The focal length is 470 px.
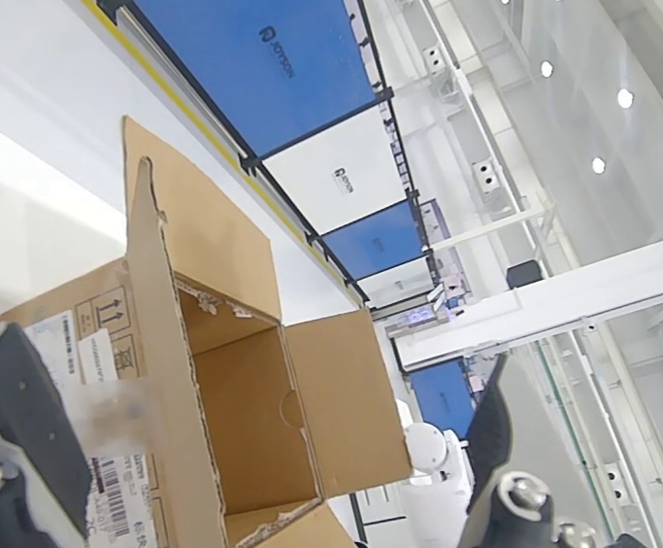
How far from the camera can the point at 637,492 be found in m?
6.191

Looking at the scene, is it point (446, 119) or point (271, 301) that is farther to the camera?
point (446, 119)

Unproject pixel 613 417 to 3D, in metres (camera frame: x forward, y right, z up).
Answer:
(6.575, 3.843, -1.966)

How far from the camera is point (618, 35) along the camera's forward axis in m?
5.507

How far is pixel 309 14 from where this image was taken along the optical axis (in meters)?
2.621

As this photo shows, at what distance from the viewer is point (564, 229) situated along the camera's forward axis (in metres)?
6.645

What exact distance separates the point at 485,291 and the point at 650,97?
2.706 m

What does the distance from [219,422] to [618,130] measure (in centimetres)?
661.5

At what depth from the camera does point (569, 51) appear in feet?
20.794

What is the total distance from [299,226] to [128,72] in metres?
2.371

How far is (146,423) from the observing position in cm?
28.4

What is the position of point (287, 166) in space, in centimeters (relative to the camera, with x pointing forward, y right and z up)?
(365.8, -33.6, 81.0)

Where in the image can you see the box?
(204, 230)

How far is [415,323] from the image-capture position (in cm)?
643.2

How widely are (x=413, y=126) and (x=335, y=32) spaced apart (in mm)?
4041

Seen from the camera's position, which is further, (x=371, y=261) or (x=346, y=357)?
(x=371, y=261)

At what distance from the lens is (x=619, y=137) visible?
5.962 metres
